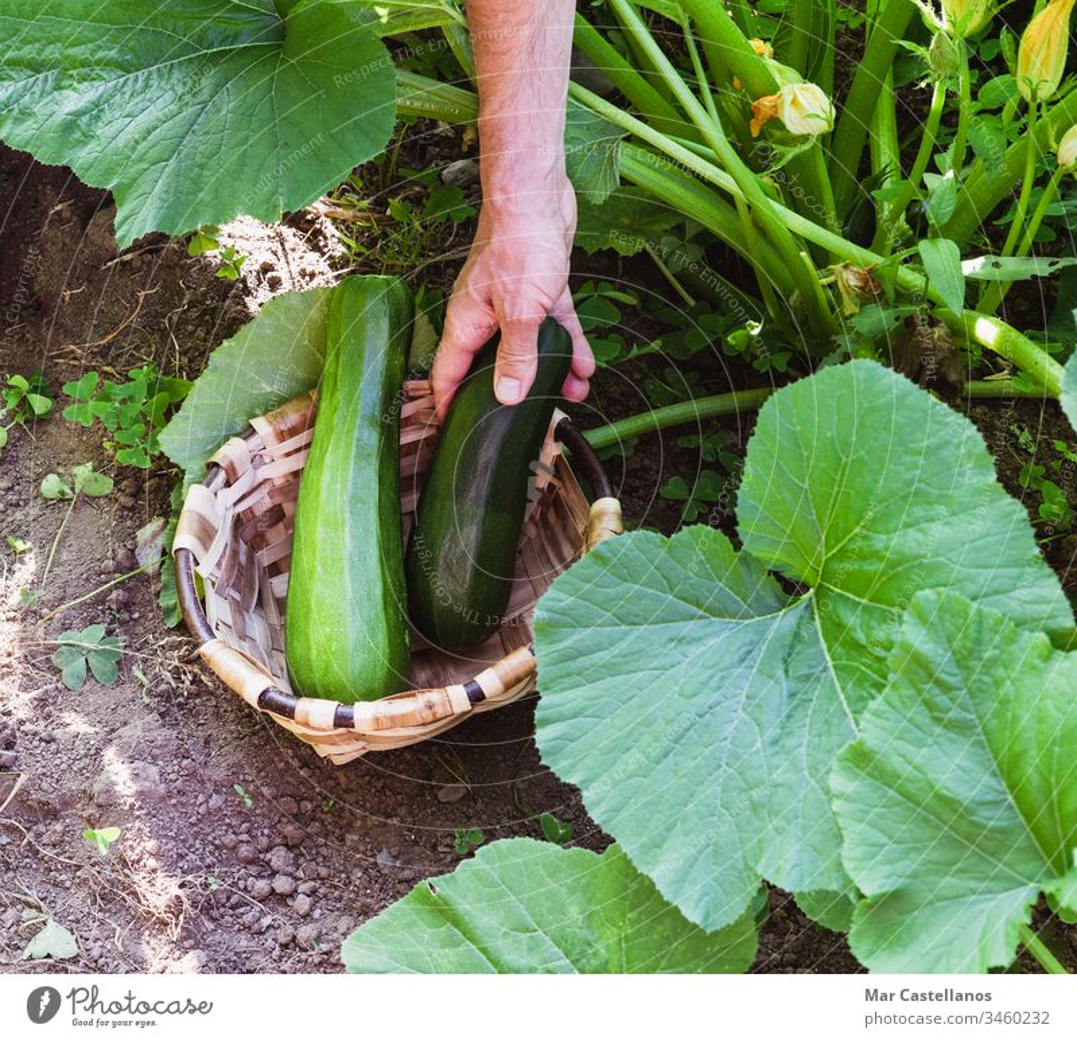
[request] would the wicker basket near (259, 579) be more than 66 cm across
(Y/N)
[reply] N
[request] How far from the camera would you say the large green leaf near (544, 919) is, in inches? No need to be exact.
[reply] 43 in
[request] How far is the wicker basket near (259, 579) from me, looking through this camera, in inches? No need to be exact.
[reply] 52 in
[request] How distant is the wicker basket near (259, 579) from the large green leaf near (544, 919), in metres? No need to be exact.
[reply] 0.37 m
